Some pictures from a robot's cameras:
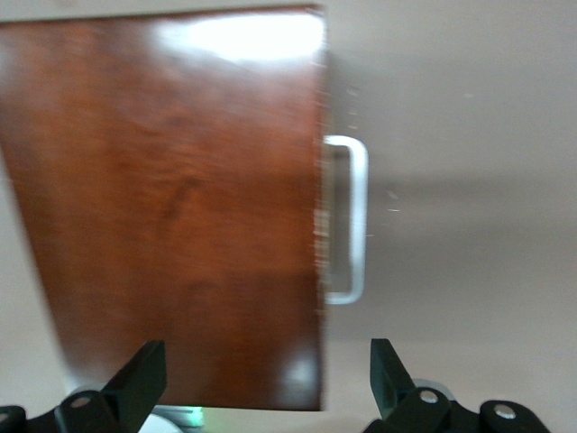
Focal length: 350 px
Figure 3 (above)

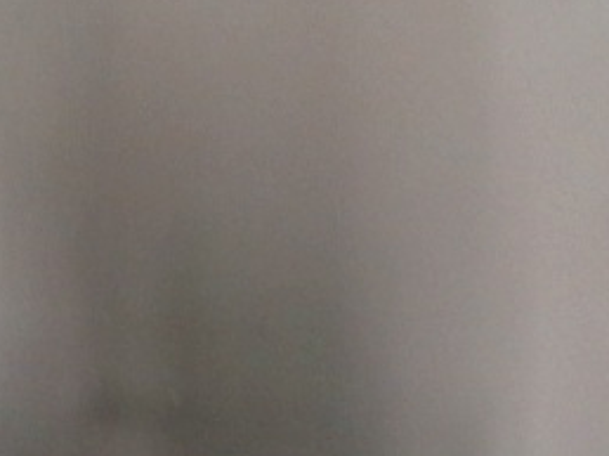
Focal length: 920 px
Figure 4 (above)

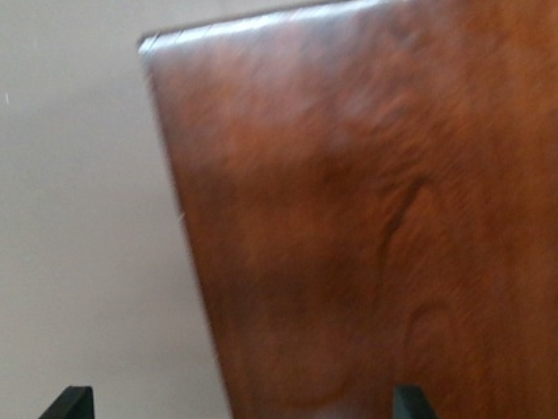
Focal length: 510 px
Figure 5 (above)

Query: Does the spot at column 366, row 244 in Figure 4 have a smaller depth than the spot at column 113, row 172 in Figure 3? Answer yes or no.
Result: No
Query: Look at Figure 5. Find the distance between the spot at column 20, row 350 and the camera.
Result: Roughly 59.1 centimeters
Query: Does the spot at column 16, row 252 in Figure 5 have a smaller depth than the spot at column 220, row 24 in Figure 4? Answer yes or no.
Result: No
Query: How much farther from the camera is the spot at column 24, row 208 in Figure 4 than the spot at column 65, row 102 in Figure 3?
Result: 13.6 centimeters
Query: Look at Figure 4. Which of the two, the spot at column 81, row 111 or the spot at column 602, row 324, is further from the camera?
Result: The spot at column 602, row 324
